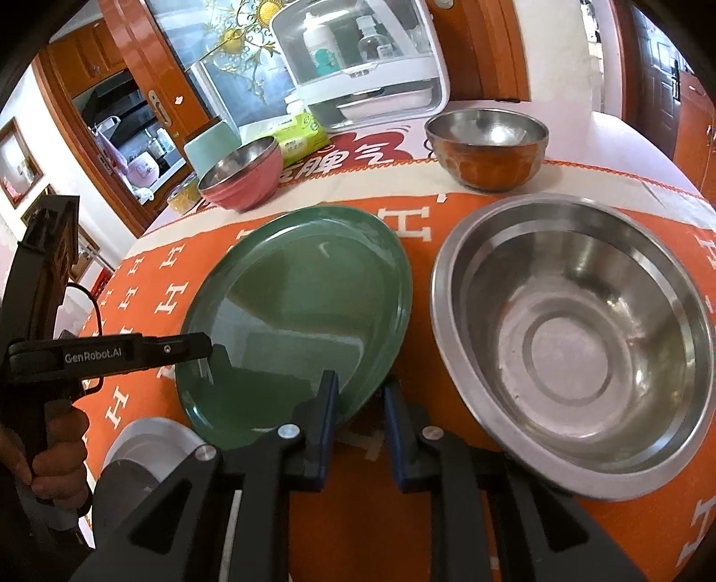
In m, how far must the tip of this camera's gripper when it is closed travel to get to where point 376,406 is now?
0.02

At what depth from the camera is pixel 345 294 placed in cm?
15.4

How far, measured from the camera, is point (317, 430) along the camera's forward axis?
8.0cm

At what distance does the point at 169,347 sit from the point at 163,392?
0.09 m

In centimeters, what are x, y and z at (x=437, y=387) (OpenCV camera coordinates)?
(4.0, 4.0, 13.0)

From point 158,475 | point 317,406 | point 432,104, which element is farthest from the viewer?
point 432,104

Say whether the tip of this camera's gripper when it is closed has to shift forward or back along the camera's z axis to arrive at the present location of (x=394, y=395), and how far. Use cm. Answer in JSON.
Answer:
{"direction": "back", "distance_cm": 2.9}

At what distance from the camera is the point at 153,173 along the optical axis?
1082 millimetres

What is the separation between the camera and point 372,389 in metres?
0.11

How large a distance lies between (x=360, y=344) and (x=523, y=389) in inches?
3.40

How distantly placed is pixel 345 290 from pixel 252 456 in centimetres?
10.7

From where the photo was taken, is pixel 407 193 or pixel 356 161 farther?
pixel 356 161

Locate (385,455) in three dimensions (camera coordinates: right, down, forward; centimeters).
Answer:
(1.3, 7.1, 11.8)

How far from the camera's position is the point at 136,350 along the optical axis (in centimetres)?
10.4

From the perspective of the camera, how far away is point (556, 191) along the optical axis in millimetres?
182

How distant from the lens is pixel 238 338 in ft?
0.55

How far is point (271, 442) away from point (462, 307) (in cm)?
9.1

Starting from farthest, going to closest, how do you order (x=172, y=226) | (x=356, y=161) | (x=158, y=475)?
(x=172, y=226) > (x=356, y=161) > (x=158, y=475)

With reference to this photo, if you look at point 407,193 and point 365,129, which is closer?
point 407,193

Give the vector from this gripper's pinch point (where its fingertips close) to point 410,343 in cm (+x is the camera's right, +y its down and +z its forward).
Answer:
(2.7, -1.7, 2.0)

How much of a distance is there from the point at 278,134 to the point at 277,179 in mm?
123

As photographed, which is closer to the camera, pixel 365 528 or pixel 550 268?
pixel 365 528

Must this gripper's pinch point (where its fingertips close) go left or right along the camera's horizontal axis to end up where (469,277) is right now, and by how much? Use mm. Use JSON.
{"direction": "right", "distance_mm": 49}

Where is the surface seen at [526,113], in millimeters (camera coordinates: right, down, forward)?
(281, -327, 306)

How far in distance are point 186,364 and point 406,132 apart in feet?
1.31

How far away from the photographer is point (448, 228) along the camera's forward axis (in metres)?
0.19

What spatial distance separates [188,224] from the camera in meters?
0.40
